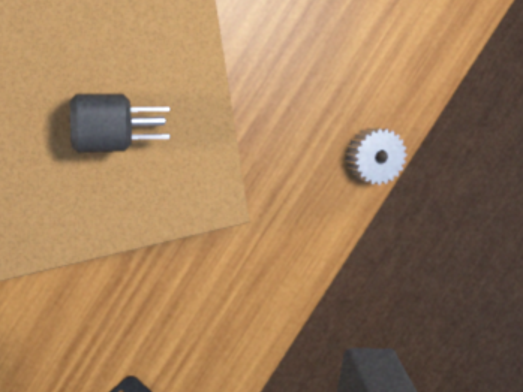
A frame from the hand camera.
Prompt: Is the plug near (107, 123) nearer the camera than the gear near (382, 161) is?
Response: Yes

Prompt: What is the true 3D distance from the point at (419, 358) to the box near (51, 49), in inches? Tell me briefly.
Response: ~57.5 inches

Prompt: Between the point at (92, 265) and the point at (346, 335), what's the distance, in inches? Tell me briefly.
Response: They're about 47.3 inches apart.

